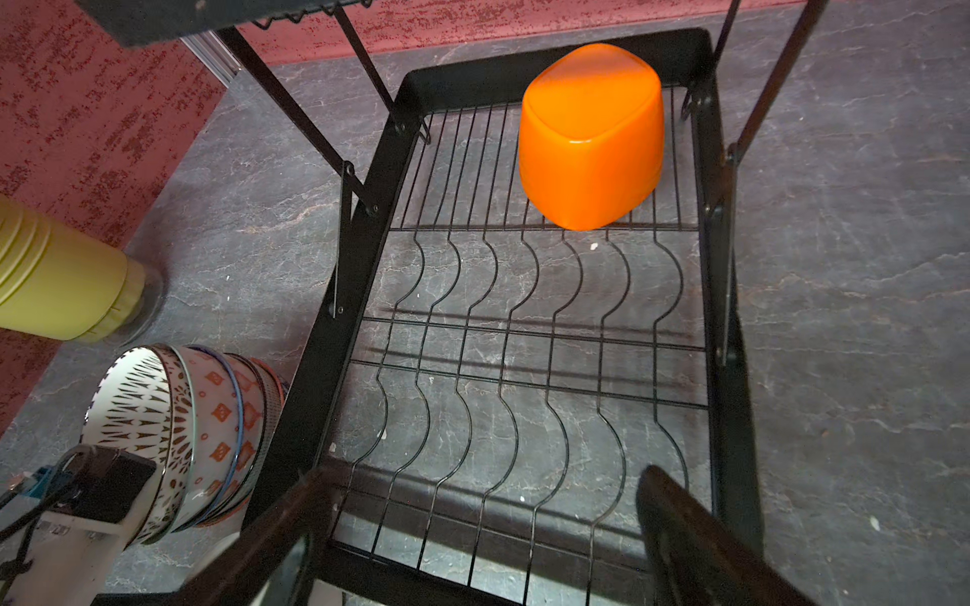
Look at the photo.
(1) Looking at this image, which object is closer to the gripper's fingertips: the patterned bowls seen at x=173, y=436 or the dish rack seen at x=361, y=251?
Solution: the patterned bowls
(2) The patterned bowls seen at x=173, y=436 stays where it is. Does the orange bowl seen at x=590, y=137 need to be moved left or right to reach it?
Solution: left
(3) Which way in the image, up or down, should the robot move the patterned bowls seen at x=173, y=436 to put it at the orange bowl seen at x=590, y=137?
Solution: up
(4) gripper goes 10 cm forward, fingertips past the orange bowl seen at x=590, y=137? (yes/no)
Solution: no
